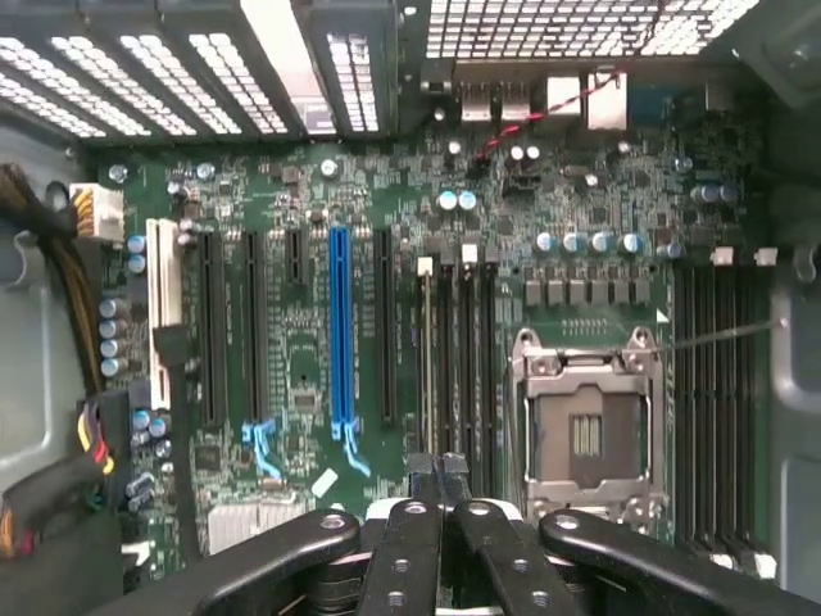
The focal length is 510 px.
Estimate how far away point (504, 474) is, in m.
0.245
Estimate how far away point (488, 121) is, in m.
0.230
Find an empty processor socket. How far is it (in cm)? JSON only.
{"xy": [586, 430], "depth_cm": 24.5}
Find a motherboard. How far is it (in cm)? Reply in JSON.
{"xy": [308, 347], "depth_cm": 24.5}
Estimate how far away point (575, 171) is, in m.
0.242
